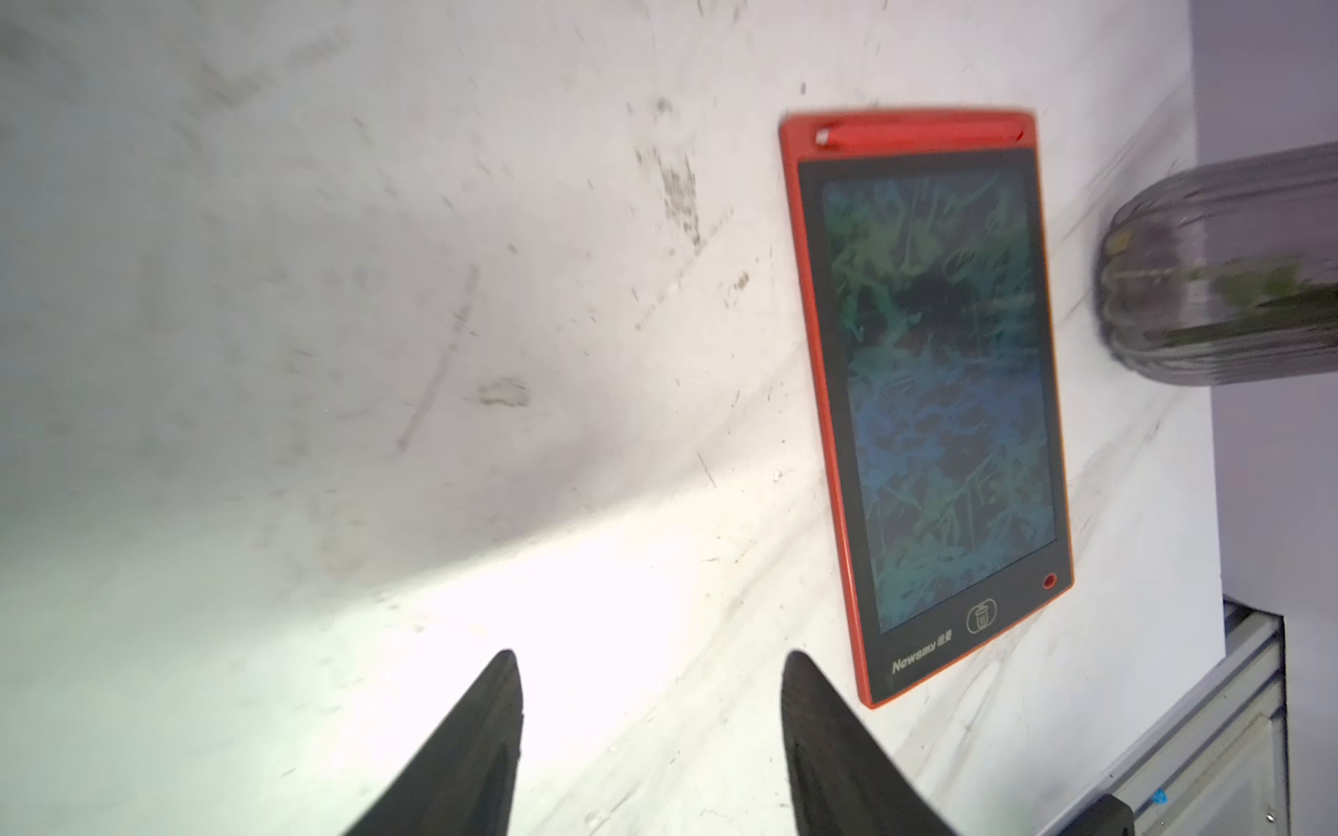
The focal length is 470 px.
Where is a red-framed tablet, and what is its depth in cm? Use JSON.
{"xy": [913, 189], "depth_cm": 19.6}
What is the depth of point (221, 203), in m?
0.114
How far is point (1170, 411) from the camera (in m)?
0.285
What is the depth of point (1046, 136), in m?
0.230
